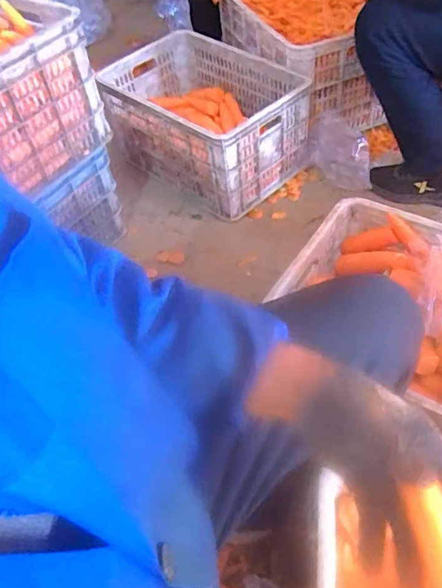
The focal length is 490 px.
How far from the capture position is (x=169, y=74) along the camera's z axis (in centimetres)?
152.7

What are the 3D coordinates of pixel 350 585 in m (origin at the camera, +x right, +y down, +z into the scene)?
(0.155, 0.348, 0.575)

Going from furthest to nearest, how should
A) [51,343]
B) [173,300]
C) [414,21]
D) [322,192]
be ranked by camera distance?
[322,192]
[414,21]
[173,300]
[51,343]

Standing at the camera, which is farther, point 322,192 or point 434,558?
point 322,192

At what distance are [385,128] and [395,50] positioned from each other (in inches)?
18.24

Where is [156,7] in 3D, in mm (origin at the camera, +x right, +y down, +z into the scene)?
(-286, -1297, 2264)

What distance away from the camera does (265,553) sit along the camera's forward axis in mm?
802

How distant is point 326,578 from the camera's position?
20.08 inches

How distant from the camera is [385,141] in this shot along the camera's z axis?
4.826 feet

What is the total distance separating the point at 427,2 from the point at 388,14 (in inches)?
4.03

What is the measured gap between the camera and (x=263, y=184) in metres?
1.363

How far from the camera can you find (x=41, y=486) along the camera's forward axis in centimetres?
22.2

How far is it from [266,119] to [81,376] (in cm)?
107.3

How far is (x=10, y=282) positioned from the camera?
0.251 m

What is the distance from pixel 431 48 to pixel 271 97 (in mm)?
472

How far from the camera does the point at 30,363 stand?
0.799ft

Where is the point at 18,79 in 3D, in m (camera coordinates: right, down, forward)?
(-0.370, -0.394, 0.935)

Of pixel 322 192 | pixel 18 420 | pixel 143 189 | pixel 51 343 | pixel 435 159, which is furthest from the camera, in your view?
pixel 143 189

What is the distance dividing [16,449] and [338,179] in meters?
1.244

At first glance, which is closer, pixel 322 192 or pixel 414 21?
pixel 414 21

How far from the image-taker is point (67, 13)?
1.017 meters

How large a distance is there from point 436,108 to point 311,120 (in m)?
0.423

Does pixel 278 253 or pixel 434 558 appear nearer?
pixel 434 558
